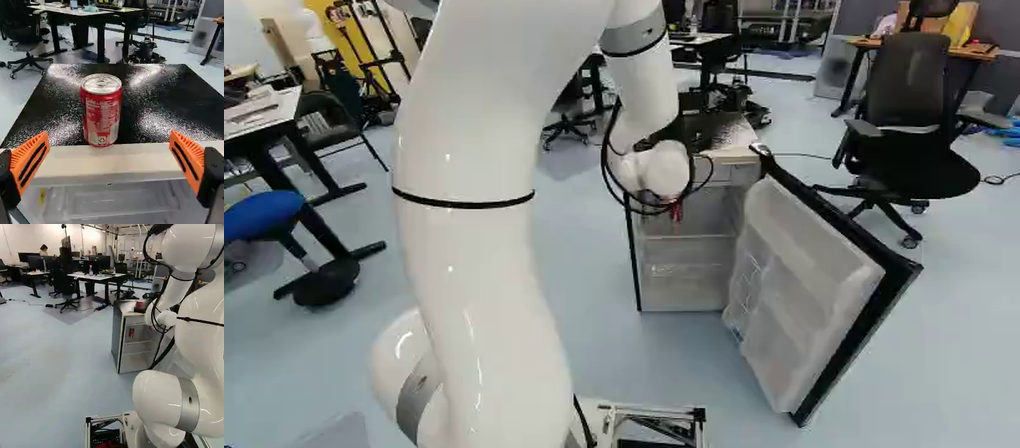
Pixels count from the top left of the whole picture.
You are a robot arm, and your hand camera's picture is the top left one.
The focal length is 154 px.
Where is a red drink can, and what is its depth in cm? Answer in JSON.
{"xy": [100, 110], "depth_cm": 20.1}
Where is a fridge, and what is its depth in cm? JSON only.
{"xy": [155, 156], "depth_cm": 23.0}
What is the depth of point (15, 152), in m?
0.137
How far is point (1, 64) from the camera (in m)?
2.313
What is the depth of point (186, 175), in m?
0.142
